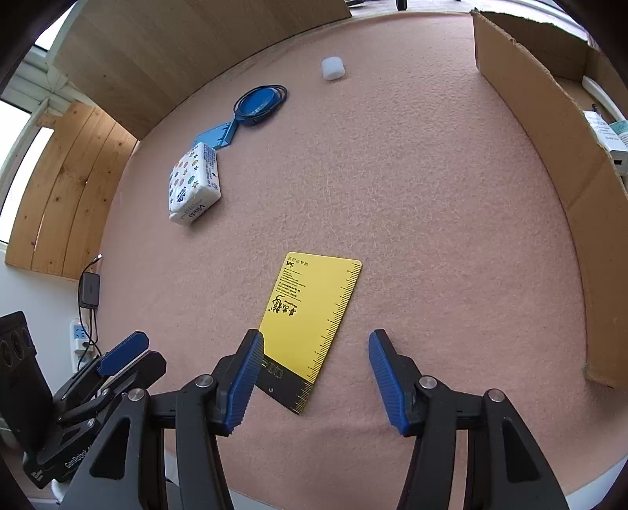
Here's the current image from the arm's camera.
Point <221, 166> is at a depth of 0.213 m.
The camera is separated from point <451, 269> by 0.113 m.
A straight line from point <221, 166> to point <275, 199> would be 0.093 m long.
The depth gap between point <290, 437> and the farther point <327, 97> is 0.045 m.
Measured from the camera, point <462, 184> is 0.117 m away.
